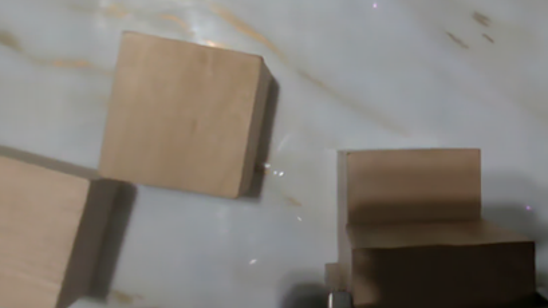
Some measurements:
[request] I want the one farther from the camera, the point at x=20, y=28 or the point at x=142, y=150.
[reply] The point at x=20, y=28.
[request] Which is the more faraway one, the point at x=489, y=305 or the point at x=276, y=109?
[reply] The point at x=276, y=109.
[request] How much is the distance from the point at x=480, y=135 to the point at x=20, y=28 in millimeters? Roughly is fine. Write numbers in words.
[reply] Two hundred thirty-six millimetres.
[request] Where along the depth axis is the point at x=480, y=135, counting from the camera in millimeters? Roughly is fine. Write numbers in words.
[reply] Three hundred ten millimetres.
